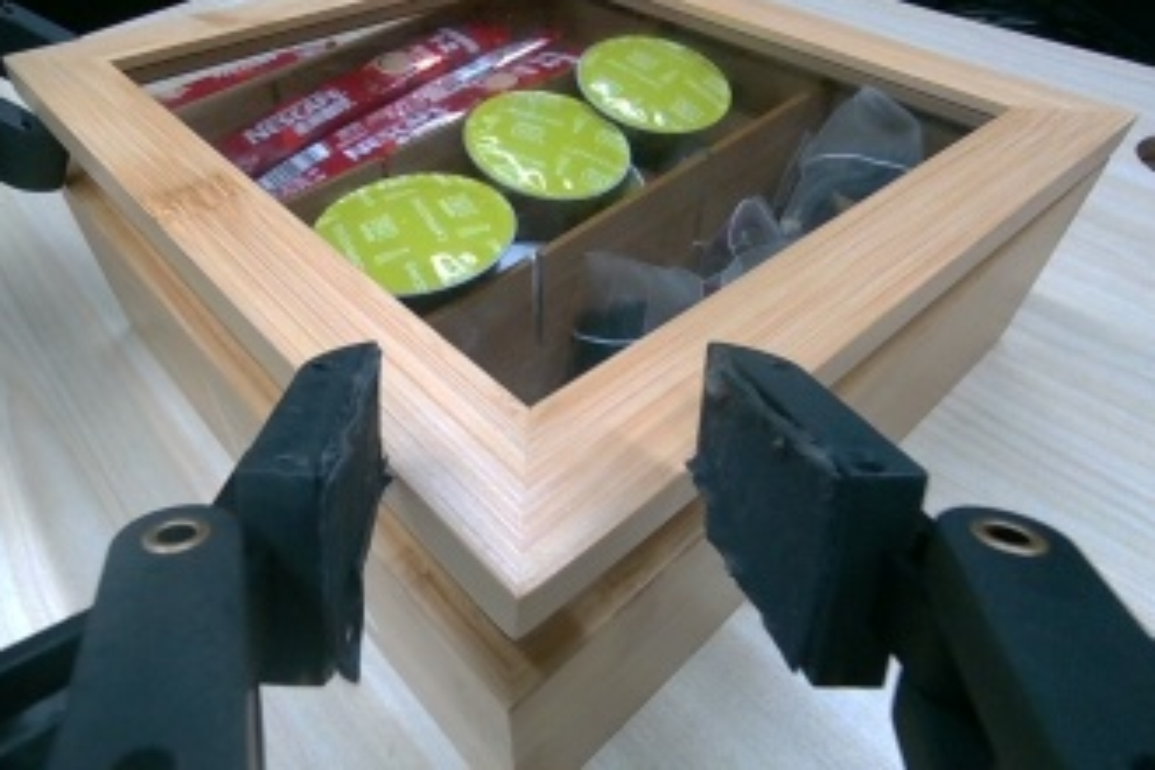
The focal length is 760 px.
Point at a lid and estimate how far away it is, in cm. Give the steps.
Pixel: (652, 85)
Edges: (579, 84), (729, 84)
Apparent size = 729 - 579 = 150 px
True size ≈ 5.4 cm
Distance from the camera = focal length * true size / apparent size = 760 * 5.4 / 150 = 27.4 cm
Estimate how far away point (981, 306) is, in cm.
21.2
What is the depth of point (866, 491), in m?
0.068
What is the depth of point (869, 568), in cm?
7.0
